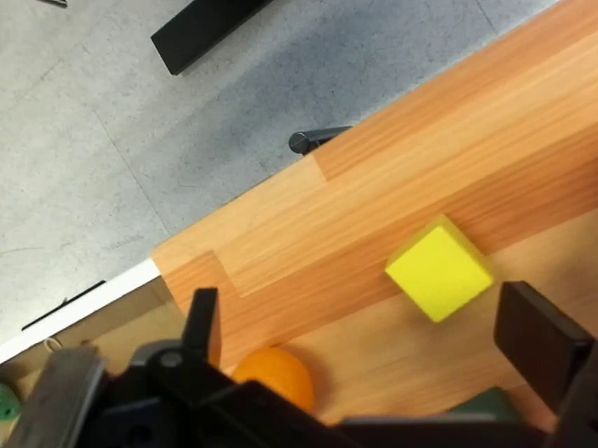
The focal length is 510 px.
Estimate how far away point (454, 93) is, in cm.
20.2
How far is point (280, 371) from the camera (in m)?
0.24
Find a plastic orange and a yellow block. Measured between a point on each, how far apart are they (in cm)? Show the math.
Plastic orange: at (280, 374), depth ≈ 23.6 cm
Yellow block: at (440, 272), depth ≈ 19.5 cm
Difference in the image plane ≈ 7.8 cm
Depth difference = 23.6 − 19.5 = 4.1 cm
Distance = √(difference in the image plane² + depth difference²) = √(7.8² + 4.1²) = 8.8 cm
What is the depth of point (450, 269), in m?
0.19
